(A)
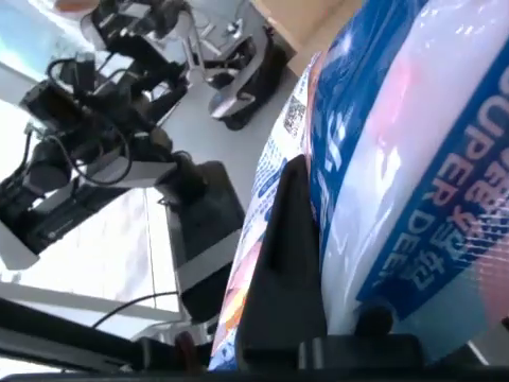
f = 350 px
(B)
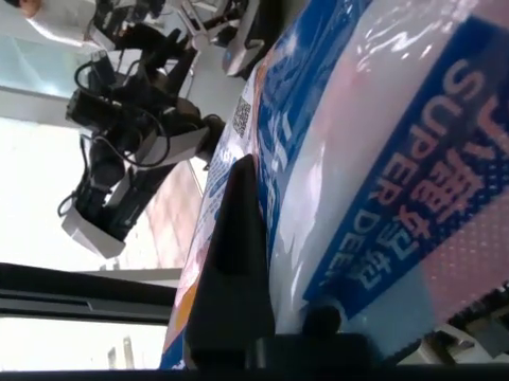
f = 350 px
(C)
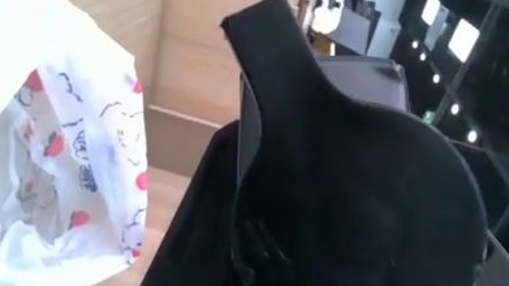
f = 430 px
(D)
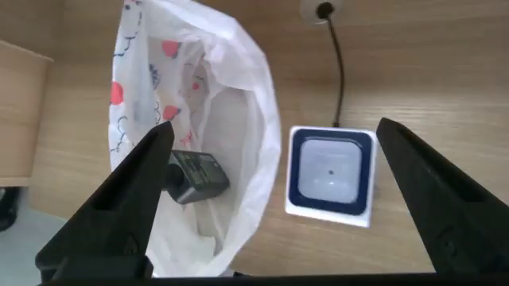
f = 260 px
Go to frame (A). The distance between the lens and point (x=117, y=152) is 53.4 centimeters.
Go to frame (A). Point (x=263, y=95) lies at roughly 210.5 centimeters from the camera.
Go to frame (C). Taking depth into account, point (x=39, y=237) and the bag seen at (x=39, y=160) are 9.0 centimeters apart.
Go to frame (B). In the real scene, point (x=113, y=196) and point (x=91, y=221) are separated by 6.6 centimeters, point to point.
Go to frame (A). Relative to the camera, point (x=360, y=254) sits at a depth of 6.2 centimeters.
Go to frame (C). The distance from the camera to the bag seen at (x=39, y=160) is 51.3 centimeters.
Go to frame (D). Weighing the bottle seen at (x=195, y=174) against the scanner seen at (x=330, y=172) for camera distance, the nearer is the scanner.
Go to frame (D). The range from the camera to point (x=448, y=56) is 30.3 centimeters.
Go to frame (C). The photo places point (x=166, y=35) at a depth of 82.6 centimeters.
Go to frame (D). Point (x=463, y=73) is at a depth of 29.6 centimeters.
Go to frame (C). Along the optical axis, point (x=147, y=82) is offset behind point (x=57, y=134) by 32.4 centimeters.
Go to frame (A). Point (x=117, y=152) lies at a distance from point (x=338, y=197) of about 51.7 centimeters.
